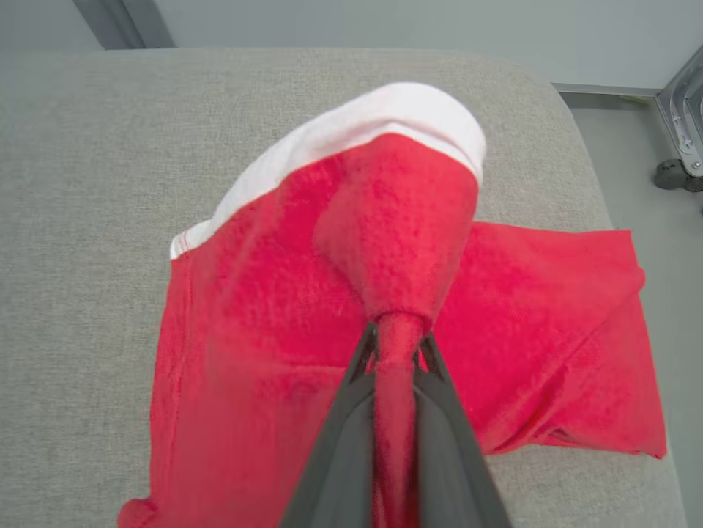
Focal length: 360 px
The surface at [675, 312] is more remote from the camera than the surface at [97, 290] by 12.3 in.
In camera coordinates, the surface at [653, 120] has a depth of 25.9 in.
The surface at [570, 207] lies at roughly 9.7 in from the camera.
